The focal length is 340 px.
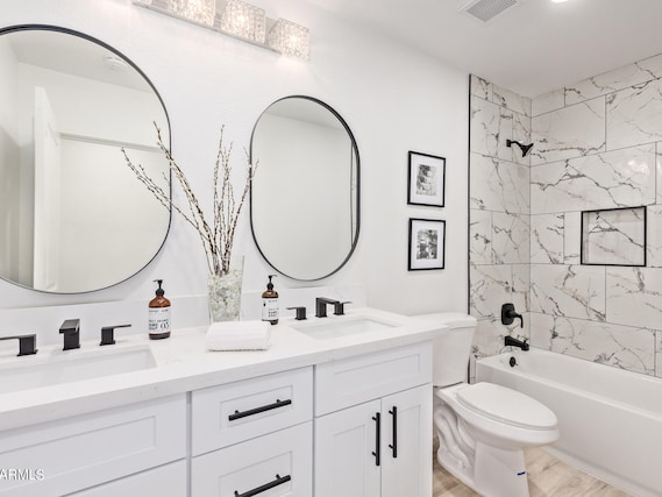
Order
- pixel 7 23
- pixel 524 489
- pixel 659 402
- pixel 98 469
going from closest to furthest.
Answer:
pixel 98 469
pixel 7 23
pixel 524 489
pixel 659 402

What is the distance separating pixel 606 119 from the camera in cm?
247

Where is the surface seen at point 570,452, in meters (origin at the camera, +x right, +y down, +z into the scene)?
(1.49, 1.26, 2.10)

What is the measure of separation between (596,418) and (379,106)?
2221mm

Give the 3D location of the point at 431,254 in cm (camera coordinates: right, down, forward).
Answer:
(66, 4, 224)

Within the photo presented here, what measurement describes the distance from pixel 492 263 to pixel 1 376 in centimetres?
274

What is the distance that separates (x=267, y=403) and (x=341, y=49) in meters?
1.78

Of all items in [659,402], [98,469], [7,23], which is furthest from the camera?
[659,402]

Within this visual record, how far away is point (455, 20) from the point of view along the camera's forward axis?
189 centimetres

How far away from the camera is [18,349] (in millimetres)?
1121

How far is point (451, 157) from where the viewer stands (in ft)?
7.78

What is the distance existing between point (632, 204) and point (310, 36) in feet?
7.90

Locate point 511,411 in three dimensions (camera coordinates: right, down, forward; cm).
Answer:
(92, 83, 173)

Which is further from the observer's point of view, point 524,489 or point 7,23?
point 524,489

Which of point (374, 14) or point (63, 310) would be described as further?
point (374, 14)

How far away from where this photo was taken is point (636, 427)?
1795 mm

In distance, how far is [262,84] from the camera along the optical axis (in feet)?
5.34

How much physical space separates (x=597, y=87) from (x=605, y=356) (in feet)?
6.50

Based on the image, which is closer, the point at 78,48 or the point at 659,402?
the point at 78,48

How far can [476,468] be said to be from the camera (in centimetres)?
187

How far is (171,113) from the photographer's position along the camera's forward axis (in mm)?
1414

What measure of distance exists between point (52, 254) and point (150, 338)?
1.46 feet

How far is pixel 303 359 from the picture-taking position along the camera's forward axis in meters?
1.07
